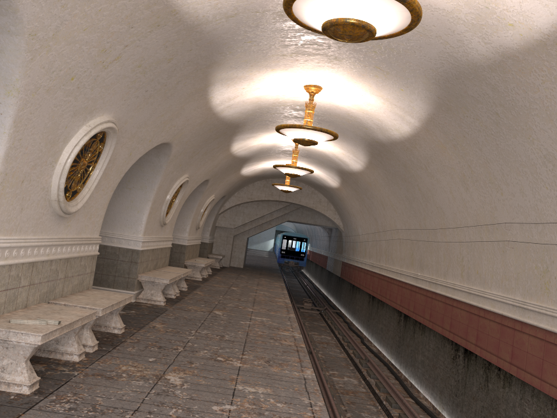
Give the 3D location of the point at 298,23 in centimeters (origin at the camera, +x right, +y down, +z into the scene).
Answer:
(16, -144, 437)

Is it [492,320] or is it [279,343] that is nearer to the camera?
[492,320]

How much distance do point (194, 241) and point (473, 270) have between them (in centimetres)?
1094

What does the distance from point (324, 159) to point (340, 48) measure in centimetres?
866

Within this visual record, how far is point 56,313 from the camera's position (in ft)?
18.6

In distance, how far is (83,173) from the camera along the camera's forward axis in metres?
6.53

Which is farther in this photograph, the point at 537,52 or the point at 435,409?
the point at 435,409

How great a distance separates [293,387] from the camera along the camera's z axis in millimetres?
6144

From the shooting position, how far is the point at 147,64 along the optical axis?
5.97m

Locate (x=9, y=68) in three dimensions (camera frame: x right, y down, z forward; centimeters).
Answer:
(-202, -105, 419)

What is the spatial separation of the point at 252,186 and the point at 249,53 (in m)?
16.2

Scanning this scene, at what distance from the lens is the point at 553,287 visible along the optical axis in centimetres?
635

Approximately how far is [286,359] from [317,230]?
28202 mm

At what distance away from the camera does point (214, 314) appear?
10.4 metres

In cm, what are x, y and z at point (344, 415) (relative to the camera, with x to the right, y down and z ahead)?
(108, 336, 934)

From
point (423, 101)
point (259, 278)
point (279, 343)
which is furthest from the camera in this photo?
point (259, 278)

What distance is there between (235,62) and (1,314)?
4102 millimetres

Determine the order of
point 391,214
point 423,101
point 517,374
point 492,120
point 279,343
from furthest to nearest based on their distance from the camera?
point 391,214, point 279,343, point 423,101, point 517,374, point 492,120

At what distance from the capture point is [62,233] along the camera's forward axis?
21.3 ft

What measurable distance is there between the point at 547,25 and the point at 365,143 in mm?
7060

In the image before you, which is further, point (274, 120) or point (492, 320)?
point (274, 120)

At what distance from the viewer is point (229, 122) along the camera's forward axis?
34.9 ft

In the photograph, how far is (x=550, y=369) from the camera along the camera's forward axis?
6.23 m
